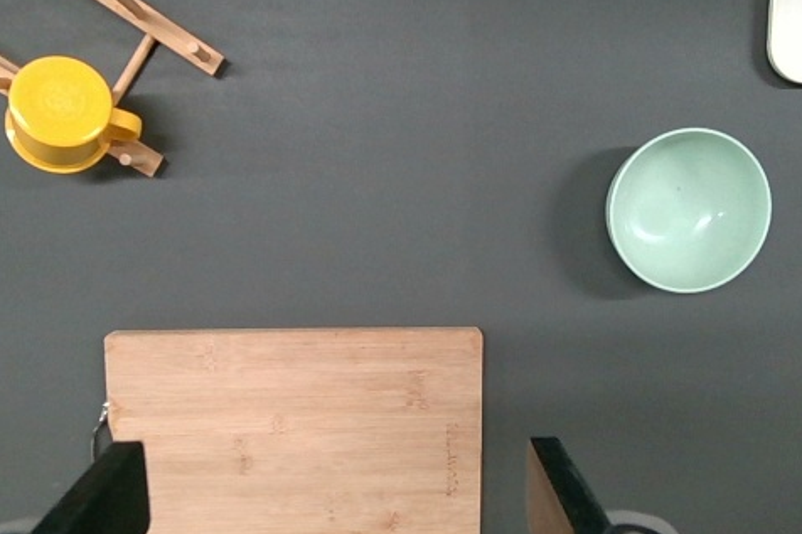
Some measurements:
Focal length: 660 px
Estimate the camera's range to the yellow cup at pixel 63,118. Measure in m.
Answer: The yellow cup at pixel 63,118 appears at a camera distance of 0.459 meters.
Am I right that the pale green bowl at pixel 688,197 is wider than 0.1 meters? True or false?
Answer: True.
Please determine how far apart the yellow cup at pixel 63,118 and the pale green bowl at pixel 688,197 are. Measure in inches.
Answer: The real-world distance between the yellow cup at pixel 63,118 and the pale green bowl at pixel 688,197 is approximately 20.2 inches.
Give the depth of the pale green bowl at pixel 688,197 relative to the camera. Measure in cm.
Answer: The pale green bowl at pixel 688,197 appears at a camera distance of 57.6 centimeters.
